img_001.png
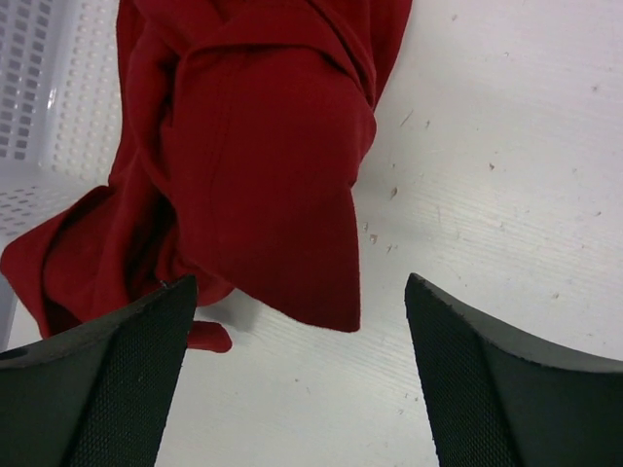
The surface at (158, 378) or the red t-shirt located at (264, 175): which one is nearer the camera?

Should be the surface at (158, 378).

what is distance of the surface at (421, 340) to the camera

0.129 meters or so.

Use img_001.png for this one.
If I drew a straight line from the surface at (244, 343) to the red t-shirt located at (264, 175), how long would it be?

About 0.205 meters apart.

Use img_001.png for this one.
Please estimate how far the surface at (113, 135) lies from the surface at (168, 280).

They're about 0.188 meters apart.

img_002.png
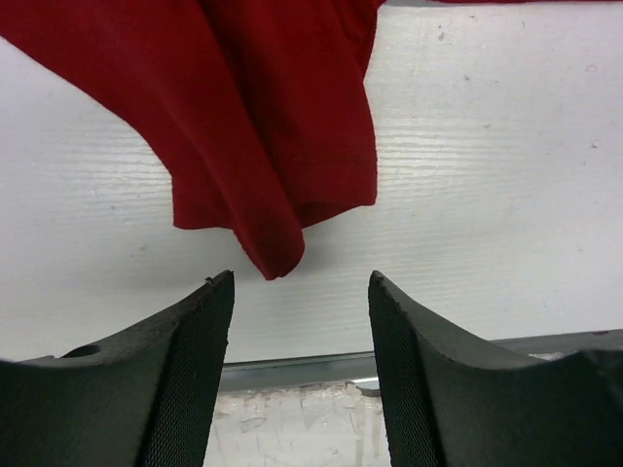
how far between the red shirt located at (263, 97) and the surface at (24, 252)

Roughly 0.129 meters.

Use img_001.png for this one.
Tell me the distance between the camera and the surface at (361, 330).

0.296 meters, roughly.

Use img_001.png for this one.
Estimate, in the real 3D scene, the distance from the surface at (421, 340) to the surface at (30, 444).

The distance is about 0.106 meters.

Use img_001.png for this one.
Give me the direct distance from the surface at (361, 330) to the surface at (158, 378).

~0.203 meters

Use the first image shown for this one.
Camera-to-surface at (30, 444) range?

Approximately 0.065 meters.

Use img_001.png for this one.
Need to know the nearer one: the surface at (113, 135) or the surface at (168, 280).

the surface at (168, 280)

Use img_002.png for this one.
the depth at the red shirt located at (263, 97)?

0.141 meters, roughly.

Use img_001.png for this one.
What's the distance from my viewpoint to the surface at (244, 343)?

Looks like 0.318 meters.

